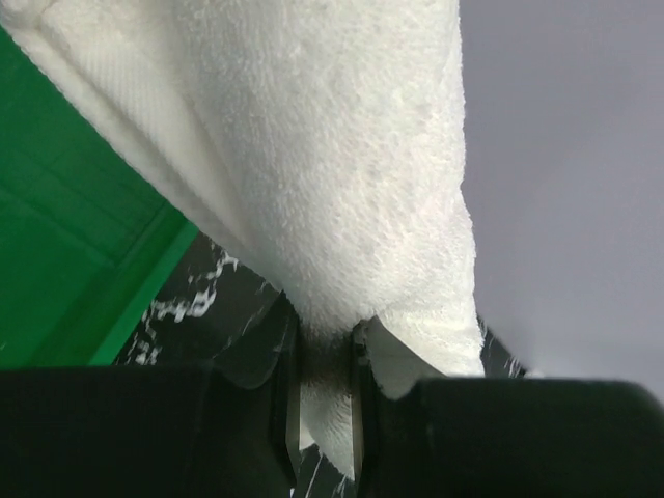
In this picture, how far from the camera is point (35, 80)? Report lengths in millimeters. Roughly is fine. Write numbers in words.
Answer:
two hundred eighty-eight millimetres
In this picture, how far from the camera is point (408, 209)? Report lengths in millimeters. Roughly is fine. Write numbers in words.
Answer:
one hundred six millimetres
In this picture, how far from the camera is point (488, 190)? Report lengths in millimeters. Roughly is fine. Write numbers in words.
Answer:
four hundred seventy-seven millimetres
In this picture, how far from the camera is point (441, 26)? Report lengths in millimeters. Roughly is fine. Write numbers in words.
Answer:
ninety-four millimetres
